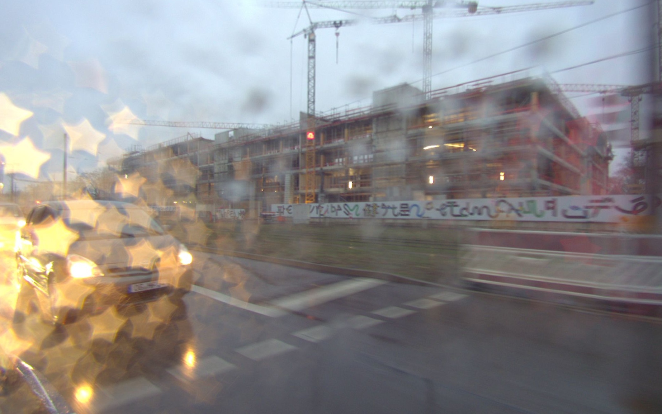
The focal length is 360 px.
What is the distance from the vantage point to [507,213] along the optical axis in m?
33.1

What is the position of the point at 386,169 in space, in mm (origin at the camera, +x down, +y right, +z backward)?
(-5343, 8126, -52924)

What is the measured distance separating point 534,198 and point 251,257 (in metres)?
29.0

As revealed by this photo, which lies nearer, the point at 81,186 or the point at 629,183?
the point at 629,183

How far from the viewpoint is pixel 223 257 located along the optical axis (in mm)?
11083

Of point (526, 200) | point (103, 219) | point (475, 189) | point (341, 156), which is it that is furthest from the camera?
point (341, 156)

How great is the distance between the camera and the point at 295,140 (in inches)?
2715

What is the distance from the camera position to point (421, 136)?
1962 inches

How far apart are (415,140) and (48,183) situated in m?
47.4

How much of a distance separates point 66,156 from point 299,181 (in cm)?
3524

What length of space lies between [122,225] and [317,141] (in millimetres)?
62789

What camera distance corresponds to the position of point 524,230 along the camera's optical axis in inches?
235

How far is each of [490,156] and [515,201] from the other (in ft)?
41.9

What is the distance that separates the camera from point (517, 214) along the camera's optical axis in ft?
106

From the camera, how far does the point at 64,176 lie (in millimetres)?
38984

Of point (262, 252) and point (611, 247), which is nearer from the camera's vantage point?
point (611, 247)

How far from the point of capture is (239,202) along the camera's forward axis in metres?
78.0

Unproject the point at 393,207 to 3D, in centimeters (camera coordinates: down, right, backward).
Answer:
(6, 753, -4344)

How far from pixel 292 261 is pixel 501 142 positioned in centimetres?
4035

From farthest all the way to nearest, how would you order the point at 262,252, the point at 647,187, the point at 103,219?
the point at 262,252 > the point at 103,219 > the point at 647,187

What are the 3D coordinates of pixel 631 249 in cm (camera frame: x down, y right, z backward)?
(57, 419, -508)

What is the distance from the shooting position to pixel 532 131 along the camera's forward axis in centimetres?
4029

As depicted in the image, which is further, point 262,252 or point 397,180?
point 397,180
